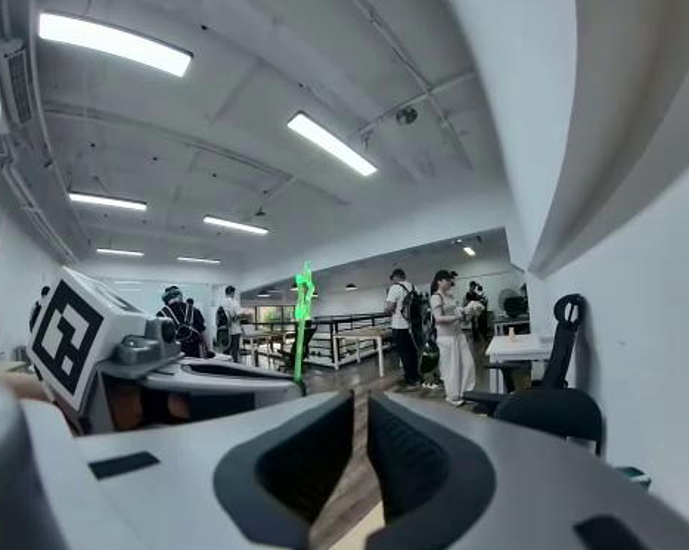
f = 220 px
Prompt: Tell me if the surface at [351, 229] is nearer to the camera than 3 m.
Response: nope

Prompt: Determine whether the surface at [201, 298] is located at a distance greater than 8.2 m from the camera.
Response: nope

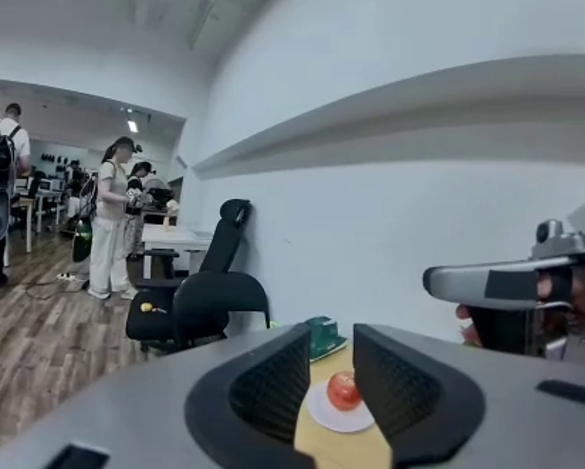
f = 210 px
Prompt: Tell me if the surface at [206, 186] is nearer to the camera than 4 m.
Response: yep

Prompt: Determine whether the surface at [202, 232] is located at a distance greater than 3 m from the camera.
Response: nope

